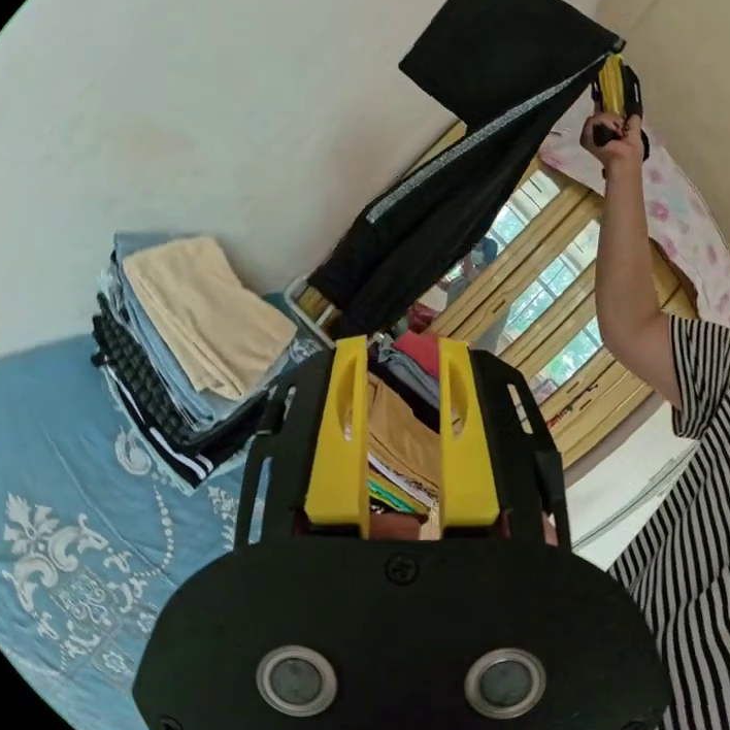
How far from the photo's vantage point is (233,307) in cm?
73.0

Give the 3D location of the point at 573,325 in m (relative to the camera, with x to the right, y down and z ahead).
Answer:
(1.253, -0.231, 1.444)

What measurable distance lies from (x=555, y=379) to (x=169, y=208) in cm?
204.7

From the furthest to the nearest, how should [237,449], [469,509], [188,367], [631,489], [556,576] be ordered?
[631,489] → [237,449] → [188,367] → [469,509] → [556,576]

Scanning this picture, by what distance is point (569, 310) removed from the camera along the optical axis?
142.6cm

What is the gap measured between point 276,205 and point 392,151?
0.60 meters

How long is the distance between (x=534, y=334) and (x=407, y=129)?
1329 mm

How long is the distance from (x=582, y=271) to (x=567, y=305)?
22.6 cm

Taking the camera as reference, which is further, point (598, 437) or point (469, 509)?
point (598, 437)

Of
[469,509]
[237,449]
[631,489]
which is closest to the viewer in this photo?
[469,509]

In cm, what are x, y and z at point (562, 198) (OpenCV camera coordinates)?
(109.7, -94.5, 121.9)

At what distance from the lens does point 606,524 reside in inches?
62.22

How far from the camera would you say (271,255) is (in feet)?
3.57

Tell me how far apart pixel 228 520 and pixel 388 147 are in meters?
1.43

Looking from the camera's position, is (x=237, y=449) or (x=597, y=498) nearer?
(x=237, y=449)

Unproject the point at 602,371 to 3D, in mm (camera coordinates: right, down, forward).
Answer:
(1501, 62, 1445)

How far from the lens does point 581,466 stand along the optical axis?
168.3 centimetres

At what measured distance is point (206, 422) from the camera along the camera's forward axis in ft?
1.85

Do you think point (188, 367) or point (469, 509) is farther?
point (188, 367)

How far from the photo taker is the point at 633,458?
1499mm

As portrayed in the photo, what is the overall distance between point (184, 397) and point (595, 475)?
8.091 ft

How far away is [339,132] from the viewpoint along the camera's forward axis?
74.8cm

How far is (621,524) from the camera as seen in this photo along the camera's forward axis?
4.969ft
